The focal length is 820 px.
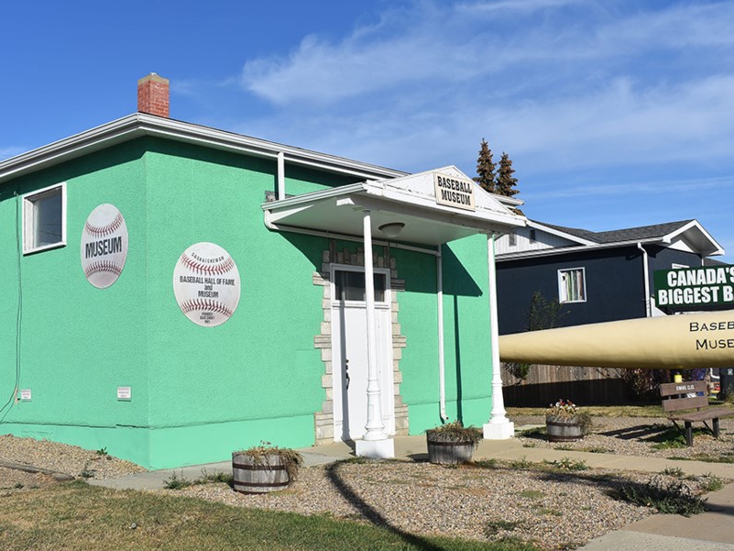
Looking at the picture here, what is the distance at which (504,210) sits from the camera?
1495cm

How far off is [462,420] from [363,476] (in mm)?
6330

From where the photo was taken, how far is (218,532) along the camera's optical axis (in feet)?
23.7

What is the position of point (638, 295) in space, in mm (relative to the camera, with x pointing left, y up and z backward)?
(-8405, -624, -25229)

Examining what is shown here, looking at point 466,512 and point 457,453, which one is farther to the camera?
point 457,453

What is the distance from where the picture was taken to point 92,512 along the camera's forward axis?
8197 mm

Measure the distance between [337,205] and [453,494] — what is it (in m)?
5.17

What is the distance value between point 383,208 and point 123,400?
476cm

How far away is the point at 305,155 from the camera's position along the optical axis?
13.8 m

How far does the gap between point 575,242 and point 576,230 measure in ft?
7.26

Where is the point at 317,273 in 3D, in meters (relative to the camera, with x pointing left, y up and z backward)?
(0.84, 0.03, -13.94)

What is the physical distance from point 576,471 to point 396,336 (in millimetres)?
5275

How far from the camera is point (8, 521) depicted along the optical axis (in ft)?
25.8

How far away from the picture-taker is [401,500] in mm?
8543

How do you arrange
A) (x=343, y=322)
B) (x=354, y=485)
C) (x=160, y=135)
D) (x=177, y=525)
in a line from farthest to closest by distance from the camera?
(x=343, y=322)
(x=160, y=135)
(x=354, y=485)
(x=177, y=525)

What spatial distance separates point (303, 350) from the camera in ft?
44.3

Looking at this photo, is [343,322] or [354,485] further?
[343,322]

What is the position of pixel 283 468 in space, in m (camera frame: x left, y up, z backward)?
(0.93, -2.17, -9.20)

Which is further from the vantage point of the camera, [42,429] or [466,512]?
[42,429]

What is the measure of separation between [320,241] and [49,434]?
17.5 ft

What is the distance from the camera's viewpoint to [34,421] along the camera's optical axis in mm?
13352

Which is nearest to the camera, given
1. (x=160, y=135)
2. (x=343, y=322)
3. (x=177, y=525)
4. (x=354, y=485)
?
(x=177, y=525)

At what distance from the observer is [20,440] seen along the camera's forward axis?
43.1 feet
